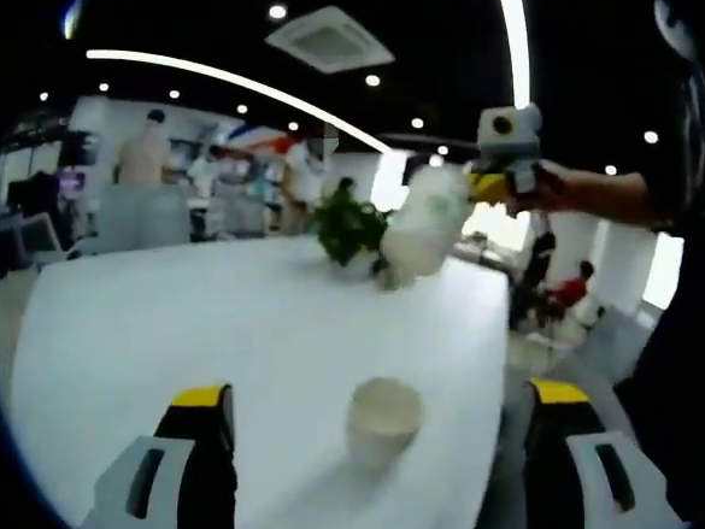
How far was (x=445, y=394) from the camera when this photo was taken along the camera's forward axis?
0.377 m

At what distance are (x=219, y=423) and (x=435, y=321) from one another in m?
0.683

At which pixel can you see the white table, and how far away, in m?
(201,330), 0.419 m

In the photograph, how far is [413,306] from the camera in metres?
0.772

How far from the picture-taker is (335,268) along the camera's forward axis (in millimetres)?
1022

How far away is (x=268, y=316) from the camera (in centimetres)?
54.2

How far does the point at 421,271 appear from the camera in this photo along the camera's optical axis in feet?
0.653

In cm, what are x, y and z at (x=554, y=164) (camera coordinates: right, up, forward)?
(366.5, 192.8, 337.0)

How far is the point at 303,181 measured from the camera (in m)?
1.624

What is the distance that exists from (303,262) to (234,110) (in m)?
5.081

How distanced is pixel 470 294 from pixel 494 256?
2.389 m

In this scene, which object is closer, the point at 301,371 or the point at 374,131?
the point at 301,371

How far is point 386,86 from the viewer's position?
3185 mm

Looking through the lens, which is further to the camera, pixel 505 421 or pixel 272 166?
pixel 272 166

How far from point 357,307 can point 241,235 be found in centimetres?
217.6

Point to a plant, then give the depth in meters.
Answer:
(348, 228), 0.798 meters

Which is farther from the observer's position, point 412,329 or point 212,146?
point 212,146

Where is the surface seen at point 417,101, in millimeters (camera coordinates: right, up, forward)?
(989, 2645, 3448)

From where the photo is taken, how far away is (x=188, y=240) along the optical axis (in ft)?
3.182
